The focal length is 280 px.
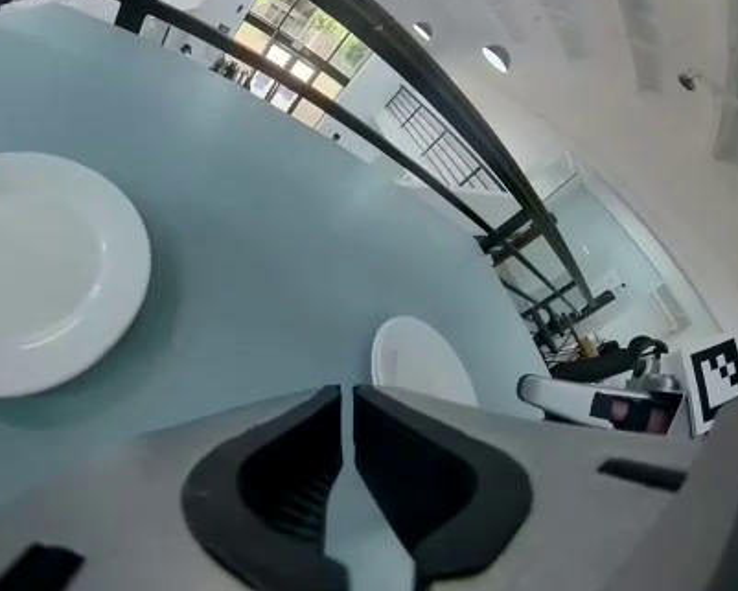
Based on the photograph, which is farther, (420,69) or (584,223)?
(584,223)

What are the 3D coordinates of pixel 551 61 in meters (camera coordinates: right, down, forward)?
(3.326, -3.883, 3.397)

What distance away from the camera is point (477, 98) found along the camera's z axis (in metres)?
4.505

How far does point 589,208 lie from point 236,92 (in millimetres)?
6222

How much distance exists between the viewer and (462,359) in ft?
1.243

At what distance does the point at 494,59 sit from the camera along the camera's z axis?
124.93 inches

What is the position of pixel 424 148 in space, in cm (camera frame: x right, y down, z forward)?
(126.8, -318.5, 553.6)

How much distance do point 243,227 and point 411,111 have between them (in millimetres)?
7216

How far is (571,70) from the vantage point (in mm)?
3199

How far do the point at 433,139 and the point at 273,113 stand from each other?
610.4 centimetres

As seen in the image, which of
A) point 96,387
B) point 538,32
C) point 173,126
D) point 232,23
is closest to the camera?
point 96,387

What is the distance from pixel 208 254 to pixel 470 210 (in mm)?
989

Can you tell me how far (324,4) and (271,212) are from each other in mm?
469

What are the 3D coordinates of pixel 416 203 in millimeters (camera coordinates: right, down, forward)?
(120, -222, 652)

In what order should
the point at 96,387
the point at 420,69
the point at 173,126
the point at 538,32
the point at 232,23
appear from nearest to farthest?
the point at 96,387 → the point at 173,126 → the point at 420,69 → the point at 538,32 → the point at 232,23

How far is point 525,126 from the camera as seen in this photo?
3.955m

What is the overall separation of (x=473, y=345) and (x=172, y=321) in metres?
0.408

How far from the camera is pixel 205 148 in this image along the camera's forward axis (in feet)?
0.757

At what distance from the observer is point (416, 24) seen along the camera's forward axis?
4.305 m

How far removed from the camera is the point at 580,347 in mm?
2027

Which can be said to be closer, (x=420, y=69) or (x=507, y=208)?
(x=420, y=69)

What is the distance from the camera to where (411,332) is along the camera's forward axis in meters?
0.302
